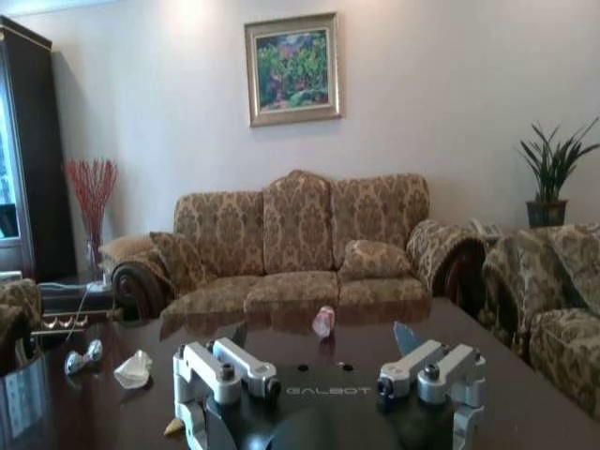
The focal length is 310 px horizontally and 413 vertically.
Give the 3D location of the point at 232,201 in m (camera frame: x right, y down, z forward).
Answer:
(-0.573, -0.175, 2.450)

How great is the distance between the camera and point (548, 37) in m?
2.42

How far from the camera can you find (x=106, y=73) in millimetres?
2732

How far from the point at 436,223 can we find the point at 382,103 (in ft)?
3.13

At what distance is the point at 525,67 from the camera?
2.45 m

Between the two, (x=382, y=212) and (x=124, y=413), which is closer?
(x=124, y=413)

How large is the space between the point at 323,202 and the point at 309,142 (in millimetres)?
497

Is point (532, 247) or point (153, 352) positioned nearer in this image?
point (153, 352)

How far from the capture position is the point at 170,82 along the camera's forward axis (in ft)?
8.84

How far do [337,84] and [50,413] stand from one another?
7.841ft

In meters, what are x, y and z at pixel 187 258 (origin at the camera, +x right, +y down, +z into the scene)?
(-0.799, 0.145, 2.088)

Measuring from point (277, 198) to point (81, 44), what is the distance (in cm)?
212.6

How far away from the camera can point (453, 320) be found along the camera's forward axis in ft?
3.75

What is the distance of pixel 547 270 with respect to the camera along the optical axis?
1356 mm

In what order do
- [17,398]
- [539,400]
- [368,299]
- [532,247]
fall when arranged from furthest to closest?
[368,299] > [532,247] > [17,398] > [539,400]

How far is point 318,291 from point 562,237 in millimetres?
1179

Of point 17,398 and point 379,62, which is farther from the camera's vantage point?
point 379,62

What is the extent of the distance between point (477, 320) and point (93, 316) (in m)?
2.39

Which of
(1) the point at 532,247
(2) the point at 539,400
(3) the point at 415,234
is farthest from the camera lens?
(3) the point at 415,234

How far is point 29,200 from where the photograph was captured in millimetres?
2438

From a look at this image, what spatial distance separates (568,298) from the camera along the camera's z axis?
4.304 ft

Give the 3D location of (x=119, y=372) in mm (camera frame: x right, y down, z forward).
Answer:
(-540, 314, 887)

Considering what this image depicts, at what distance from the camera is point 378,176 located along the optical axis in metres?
2.39
